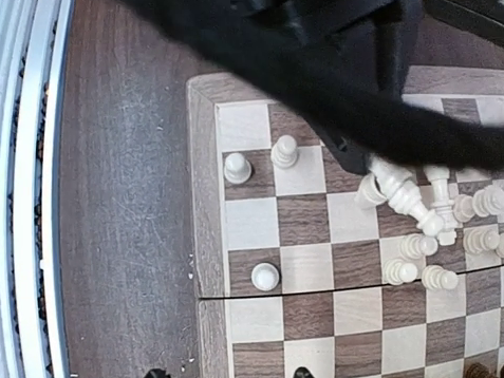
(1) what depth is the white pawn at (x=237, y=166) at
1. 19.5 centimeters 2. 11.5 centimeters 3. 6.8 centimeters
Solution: 1. 19.5 centimeters
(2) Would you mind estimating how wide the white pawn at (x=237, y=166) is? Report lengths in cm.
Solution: 1.6 centimeters
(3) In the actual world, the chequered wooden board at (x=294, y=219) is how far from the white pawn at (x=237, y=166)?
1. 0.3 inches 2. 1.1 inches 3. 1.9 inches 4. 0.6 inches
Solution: 3. 1.9 inches
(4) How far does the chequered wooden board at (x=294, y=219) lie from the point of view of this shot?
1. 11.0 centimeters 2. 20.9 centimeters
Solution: 2. 20.9 centimeters
